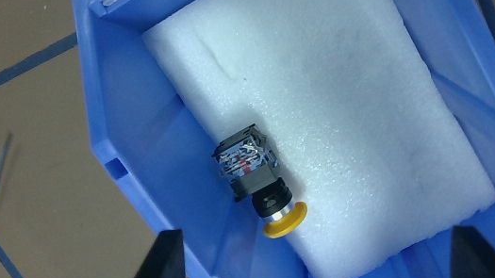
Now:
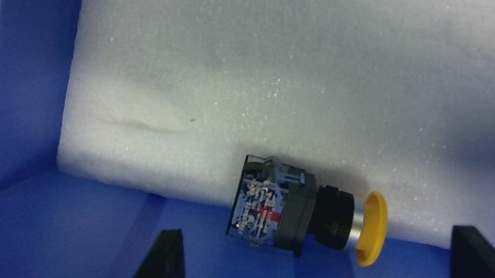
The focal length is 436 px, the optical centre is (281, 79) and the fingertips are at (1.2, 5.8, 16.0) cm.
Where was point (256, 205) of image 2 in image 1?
[243, 156]
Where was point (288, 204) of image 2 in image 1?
[260, 169]
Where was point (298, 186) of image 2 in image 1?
[272, 165]
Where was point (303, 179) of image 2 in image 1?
[276, 163]
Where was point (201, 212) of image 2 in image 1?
[194, 128]
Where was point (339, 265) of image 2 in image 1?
[251, 222]
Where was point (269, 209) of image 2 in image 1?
[247, 163]
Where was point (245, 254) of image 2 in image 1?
[211, 176]
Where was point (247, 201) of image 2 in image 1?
[240, 149]
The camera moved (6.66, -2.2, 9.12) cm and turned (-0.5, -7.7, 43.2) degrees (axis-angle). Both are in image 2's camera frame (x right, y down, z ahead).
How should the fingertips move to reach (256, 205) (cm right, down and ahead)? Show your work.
Match in image 1: (243, 156)
Lens distortion: small
With the camera's turn undone = (243, 156) rotated by (0.5, 7.7, -43.2) degrees = (358, 137)
Disparity in x = 358 − 256 = 102 px
Pixels from centre = 358 − 281 = 77 px
Depth = (focal length × move right − pixels from centre × move ahead) / disparity = (436 × 6.66 − 77 × 9.12) / 102 = (2903.76 − 702.24) / 102 = 2201.52 / 102 = 21.6 cm
Right of the camera = (x − centre x) × depth / focal length = (256 − 281) × 21.6 / 436 = -1.2 cm
Down from the camera = (y − centre y) × depth / focal length = (205 − 79) × 21.6 / 436 = 6.2 cm
Offset = (right, down, depth) − fingertips = (-1.2, 6.2, 21.6) − (1.2, 5.8, 16.0) = (-2.4, 0.4, 5.6) cm
Would the fingertips close on that exact spot? no
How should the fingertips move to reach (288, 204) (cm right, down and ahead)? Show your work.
Match in image 1: (260, 169)
Lens distortion: small
With the camera's turn undone = (260, 169) rotated by (0.5, 7.7, -43.2) degrees = (380, 135)
Disparity in x = 380 − 288 = 92 px
Pixels from centre = 380 − 281 = 99 px
Depth = (focal length × move right − pixels from centre × move ahead) / disparity = (436 × 6.66 − 99 × 9.12) / 92 = (2903.76 − 902.88) / 92 = 2000.88 / 92 = 21.7 cm
Right of the camera = (x − centre x) × depth / focal length = (288 − 281) × 21.7 / 436 = 0.3 cm
Down from the camera = (y − centre y) × depth / focal length = (204 − 79) × 21.7 / 436 = 6.2 cm
Offset = (right, down, depth) − fingertips = (0.3, 6.2, 21.7) − (1.2, 5.8, 16.0) = (-0.9, 0.4, 5.7) cm
Would the fingertips close on that exact spot? no
